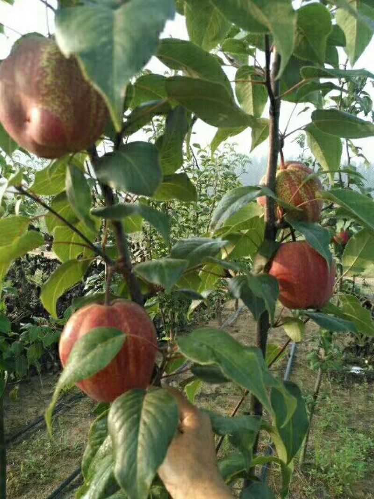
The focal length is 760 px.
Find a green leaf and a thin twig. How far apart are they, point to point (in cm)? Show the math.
Green leaf: at (87, 360), depth ≈ 65.1 cm
Thin twig: at (119, 238), depth ≈ 74.7 cm
Difference in the image plane ≈ 10.7 cm
Depth difference = 74.7 - 65.1 = 9.6 cm
Straight-line distance = √(difference in the image plane² + depth difference²) = √(10.7² + 9.6²) = 14.4 cm
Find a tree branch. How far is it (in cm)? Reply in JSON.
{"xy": [269, 206], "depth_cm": 86.1}
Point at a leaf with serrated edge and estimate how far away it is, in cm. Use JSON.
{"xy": [61, 283], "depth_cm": 82.8}
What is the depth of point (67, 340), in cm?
71.9
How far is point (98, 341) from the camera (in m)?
0.664
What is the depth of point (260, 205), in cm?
89.9
